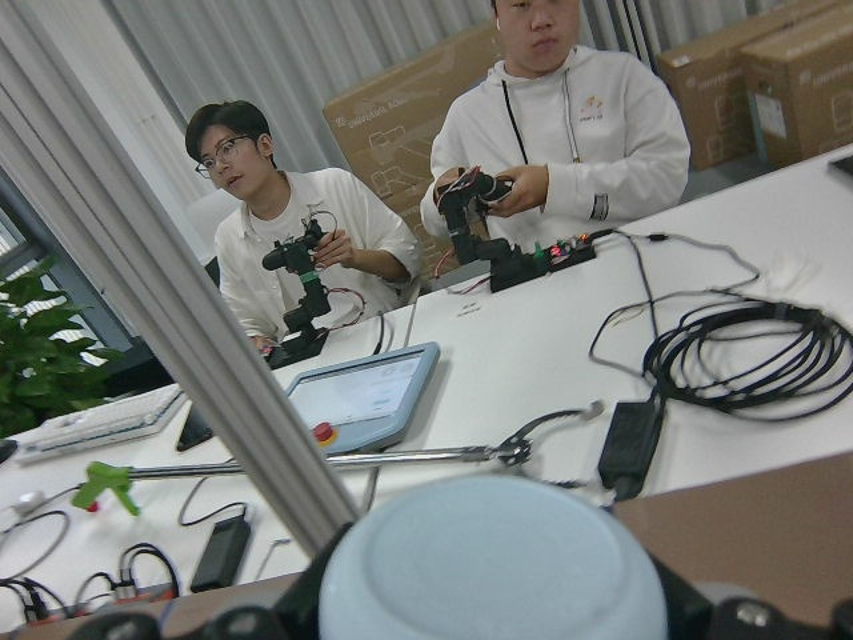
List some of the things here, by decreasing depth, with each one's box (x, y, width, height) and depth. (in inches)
1. cardboard box: [324, 21, 178, 256]; 110.2 in
2. white keyboard: [16, 384, 169, 80]; 49.5 in
3. blue tablet device: [285, 343, 155, 112]; 37.0 in
4. black power adapter: [189, 515, 62, 78]; 31.1 in
5. coiled black cable: [642, 296, 211, 125]; 29.1 in
6. black power adapter: [597, 395, 67, 106]; 26.1 in

